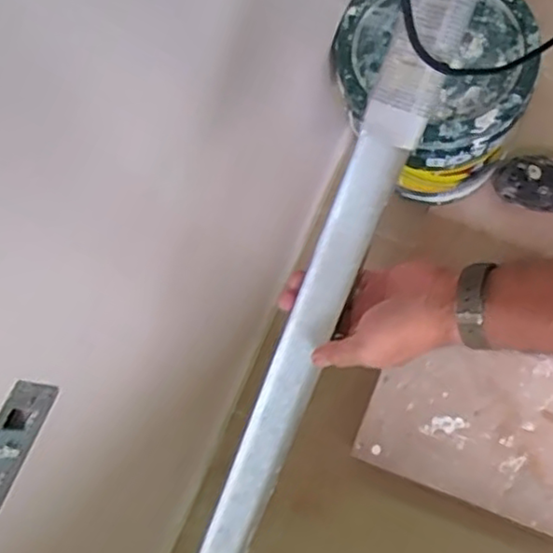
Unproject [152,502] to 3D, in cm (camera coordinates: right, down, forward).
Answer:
(-19.0, 36.0, 110.2)

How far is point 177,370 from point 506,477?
1.595 feet

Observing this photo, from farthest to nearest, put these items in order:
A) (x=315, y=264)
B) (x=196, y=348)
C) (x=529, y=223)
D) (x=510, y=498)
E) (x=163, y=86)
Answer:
1. (x=529, y=223)
2. (x=196, y=348)
3. (x=510, y=498)
4. (x=163, y=86)
5. (x=315, y=264)

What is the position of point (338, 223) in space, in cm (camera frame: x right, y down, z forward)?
(4.9, -4.1, 50.1)

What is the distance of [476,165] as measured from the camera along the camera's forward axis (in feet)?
3.52

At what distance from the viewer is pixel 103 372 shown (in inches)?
29.24

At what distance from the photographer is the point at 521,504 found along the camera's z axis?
0.87 metres

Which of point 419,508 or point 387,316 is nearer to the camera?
point 387,316

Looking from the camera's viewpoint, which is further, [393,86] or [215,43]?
[215,43]

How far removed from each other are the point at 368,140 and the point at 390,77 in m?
0.05

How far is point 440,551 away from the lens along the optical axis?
1.04m

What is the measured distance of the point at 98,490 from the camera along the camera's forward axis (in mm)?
876

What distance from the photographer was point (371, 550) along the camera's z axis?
3.346ft

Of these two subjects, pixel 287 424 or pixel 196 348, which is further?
pixel 196 348

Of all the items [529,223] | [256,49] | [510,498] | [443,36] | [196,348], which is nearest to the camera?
[443,36]

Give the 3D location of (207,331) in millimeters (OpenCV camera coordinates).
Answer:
(-96, 81, 1010)

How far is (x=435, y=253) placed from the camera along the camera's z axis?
1.20 meters

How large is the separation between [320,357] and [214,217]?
394 millimetres

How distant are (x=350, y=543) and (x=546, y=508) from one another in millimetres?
308

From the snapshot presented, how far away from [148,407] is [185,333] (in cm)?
11.1

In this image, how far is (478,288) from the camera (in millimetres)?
418

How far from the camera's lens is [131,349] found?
78.3 cm

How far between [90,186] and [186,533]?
785 millimetres
